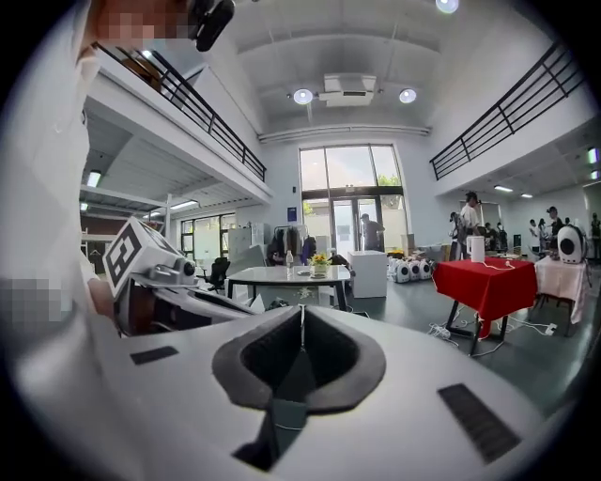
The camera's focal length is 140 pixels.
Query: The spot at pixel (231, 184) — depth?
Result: It's roughly 2.84 meters from the lens.
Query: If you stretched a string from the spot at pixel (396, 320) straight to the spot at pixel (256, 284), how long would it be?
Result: Approximately 1.74 meters.
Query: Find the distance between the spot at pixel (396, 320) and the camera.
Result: Looks like 1.43 meters.
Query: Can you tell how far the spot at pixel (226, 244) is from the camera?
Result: Its depth is about 5.09 meters.
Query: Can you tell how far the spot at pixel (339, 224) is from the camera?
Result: Roughly 4.60 meters from the viewpoint.
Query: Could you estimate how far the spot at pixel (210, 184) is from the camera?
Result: Around 2.80 meters.
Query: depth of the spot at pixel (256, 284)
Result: Approximately 1.17 meters.
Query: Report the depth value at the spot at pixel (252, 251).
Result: Roughly 4.05 meters.
